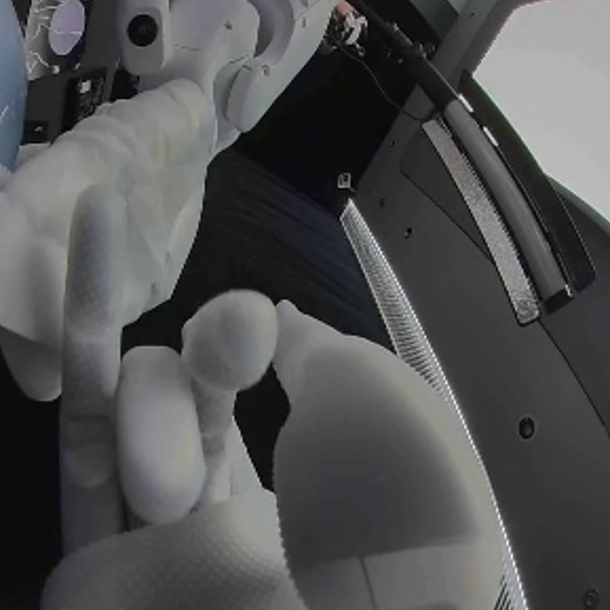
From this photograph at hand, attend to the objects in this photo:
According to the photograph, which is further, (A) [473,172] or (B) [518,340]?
(B) [518,340]

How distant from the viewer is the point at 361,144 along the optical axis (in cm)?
274.6

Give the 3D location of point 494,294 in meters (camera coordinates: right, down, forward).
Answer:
(1.034, -0.080, 1.370)

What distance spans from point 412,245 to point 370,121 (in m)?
1.335

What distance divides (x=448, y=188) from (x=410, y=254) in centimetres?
46.9

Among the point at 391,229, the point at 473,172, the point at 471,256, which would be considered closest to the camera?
the point at 473,172

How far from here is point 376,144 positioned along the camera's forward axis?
2.783 meters

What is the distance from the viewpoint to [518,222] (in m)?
0.392

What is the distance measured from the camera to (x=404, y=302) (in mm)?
1888

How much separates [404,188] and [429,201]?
0.338 m

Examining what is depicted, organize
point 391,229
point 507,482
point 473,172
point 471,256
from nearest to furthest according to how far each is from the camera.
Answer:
point 473,172 < point 507,482 < point 471,256 < point 391,229

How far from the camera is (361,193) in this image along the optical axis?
2760 millimetres

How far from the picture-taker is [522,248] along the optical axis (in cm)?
39.0

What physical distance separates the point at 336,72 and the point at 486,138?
248.1cm

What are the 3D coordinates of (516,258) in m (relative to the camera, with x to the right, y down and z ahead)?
(0.343, -0.072, 0.396)

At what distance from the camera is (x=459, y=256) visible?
1.634 m

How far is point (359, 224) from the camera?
2578mm

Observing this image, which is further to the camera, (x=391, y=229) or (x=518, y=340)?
(x=391, y=229)

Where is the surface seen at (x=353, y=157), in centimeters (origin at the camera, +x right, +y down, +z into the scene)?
(50.3, -120.9, 277.1)

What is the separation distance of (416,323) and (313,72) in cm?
199.4

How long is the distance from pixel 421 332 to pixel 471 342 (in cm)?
34.9

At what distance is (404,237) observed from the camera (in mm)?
2087
